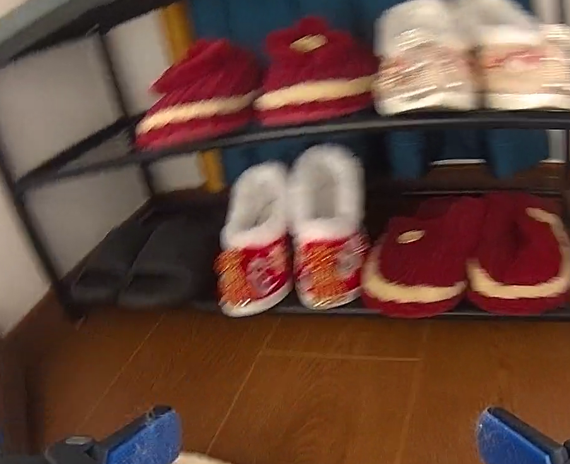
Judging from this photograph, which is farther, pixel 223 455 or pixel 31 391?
pixel 31 391

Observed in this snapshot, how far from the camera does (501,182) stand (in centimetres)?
70.4

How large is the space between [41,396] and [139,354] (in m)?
0.170

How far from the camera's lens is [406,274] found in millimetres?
474

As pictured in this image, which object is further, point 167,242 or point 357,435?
point 167,242

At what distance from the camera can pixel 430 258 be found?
47.4cm

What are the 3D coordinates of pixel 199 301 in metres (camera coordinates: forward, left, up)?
(0.608, 0.113, -0.088)

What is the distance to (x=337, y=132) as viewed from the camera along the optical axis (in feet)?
1.373

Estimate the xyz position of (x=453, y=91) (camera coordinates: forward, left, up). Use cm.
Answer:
(33.6, -12.5, 11.1)

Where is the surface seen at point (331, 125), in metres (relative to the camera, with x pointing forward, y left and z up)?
(0.419, -0.040, 0.097)

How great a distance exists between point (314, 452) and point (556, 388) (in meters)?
0.253

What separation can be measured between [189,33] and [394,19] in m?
0.426

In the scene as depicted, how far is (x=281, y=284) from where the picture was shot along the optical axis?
547 mm

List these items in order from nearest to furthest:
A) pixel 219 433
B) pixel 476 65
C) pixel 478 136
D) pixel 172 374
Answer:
pixel 476 65
pixel 219 433
pixel 172 374
pixel 478 136

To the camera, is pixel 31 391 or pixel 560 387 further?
pixel 31 391

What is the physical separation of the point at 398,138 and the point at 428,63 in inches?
14.23

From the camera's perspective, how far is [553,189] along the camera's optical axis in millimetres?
643

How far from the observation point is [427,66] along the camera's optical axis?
33.6 centimetres

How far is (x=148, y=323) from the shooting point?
0.691 metres

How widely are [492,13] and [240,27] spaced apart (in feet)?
1.371

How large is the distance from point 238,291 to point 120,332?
10.63 inches

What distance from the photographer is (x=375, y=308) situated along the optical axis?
48.0cm

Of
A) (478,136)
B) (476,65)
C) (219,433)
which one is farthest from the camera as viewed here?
(478,136)
